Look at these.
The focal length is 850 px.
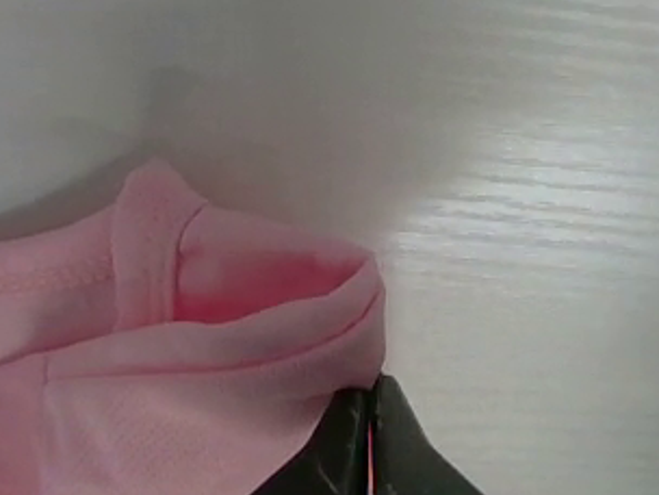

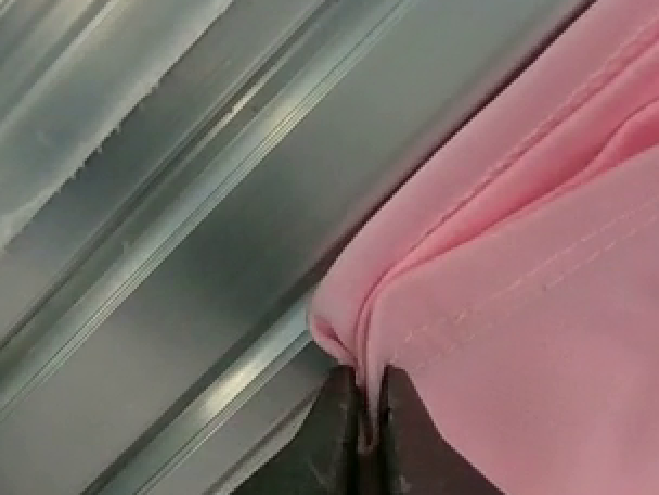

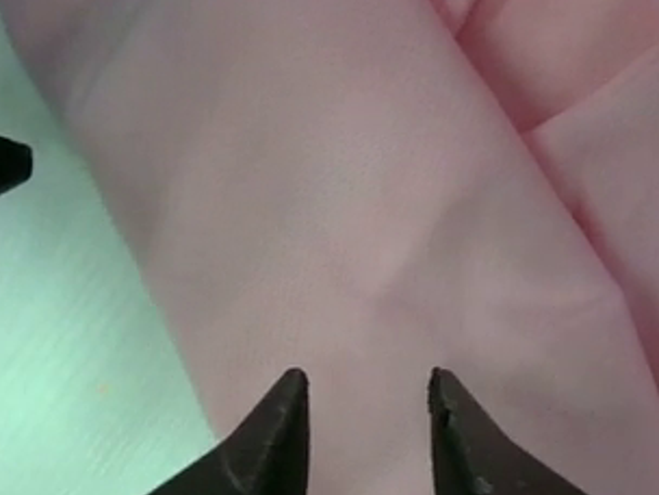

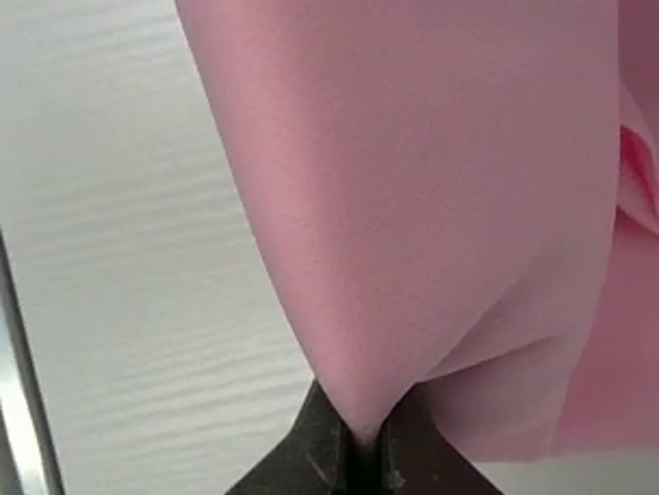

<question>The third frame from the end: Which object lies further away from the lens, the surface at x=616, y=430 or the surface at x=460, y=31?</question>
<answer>The surface at x=616, y=430 is the more distant one.</answer>
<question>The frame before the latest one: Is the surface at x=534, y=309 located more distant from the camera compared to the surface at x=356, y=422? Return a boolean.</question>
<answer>false</answer>
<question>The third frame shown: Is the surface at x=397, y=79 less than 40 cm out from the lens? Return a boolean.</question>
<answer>true</answer>
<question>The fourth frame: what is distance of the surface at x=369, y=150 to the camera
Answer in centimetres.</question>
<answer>It's about 14.3 cm away.</answer>
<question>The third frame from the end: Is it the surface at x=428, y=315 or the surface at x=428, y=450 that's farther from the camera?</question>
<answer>Farther: the surface at x=428, y=315</answer>
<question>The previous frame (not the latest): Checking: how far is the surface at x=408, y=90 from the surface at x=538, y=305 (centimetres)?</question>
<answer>Estimated: 4.9 cm.</answer>
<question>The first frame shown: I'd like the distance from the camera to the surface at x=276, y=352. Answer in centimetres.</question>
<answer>The camera is 15.8 cm from the surface at x=276, y=352.</answer>
